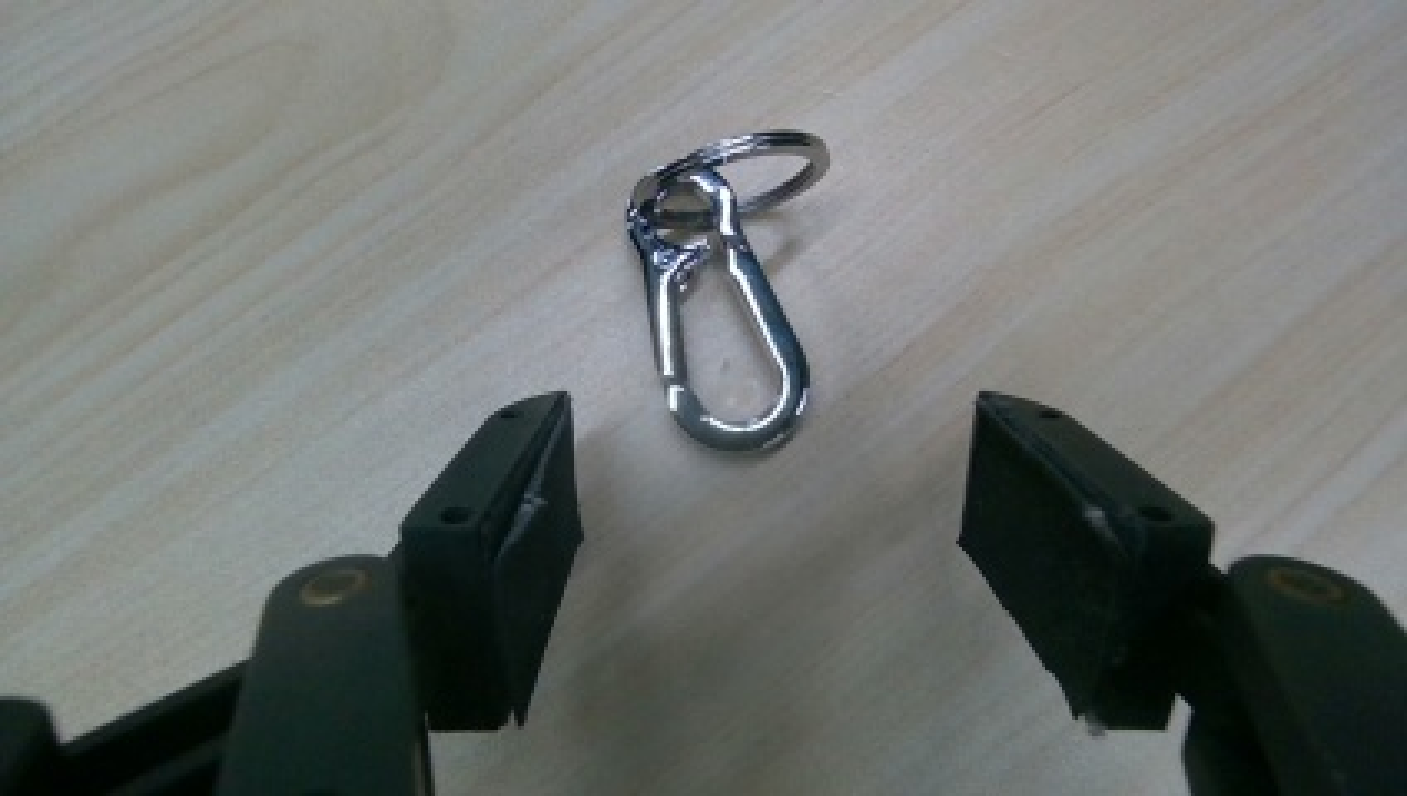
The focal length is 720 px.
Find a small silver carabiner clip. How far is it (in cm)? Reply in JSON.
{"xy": [671, 260], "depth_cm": 12.0}
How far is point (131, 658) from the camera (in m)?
0.108
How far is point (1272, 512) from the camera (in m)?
0.121
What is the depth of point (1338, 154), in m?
0.133
